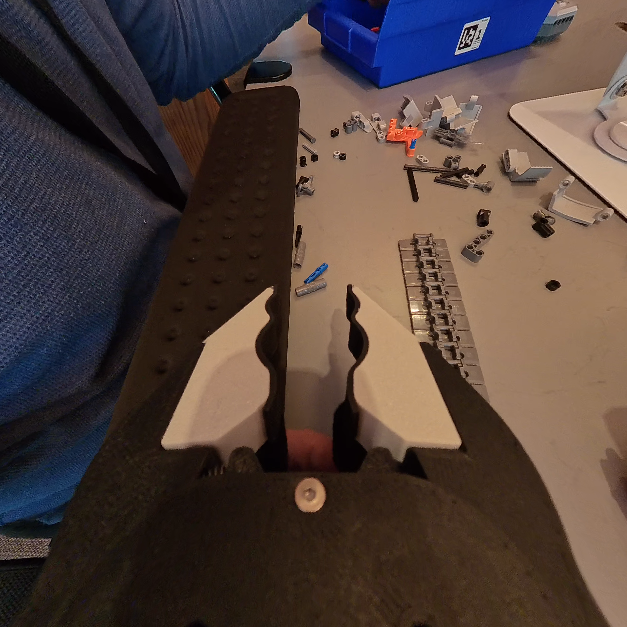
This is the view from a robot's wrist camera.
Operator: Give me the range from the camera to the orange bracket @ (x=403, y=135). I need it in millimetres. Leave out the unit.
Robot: 289
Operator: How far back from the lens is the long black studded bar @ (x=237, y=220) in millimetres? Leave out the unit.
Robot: 217
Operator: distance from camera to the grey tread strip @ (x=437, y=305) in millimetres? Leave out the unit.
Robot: 192
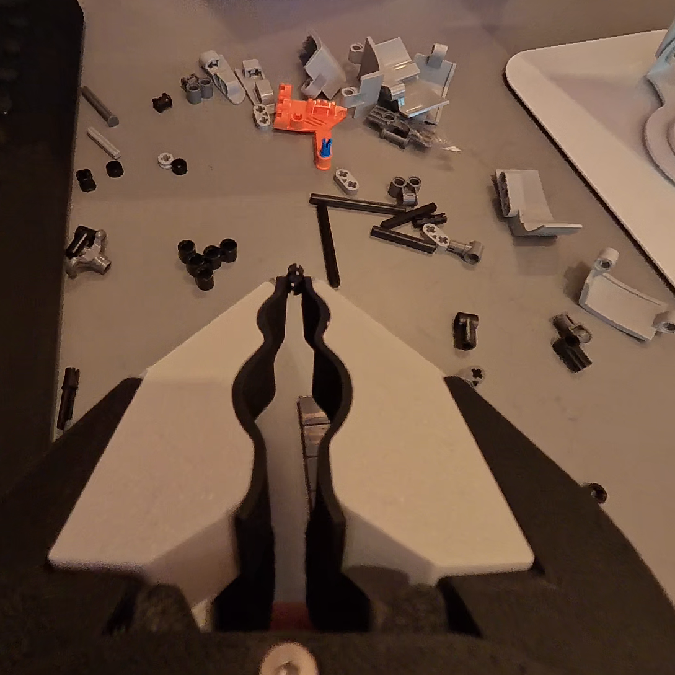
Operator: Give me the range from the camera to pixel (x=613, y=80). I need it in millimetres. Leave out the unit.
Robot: 324
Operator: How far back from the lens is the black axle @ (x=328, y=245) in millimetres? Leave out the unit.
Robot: 229
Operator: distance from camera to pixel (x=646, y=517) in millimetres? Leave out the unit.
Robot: 198
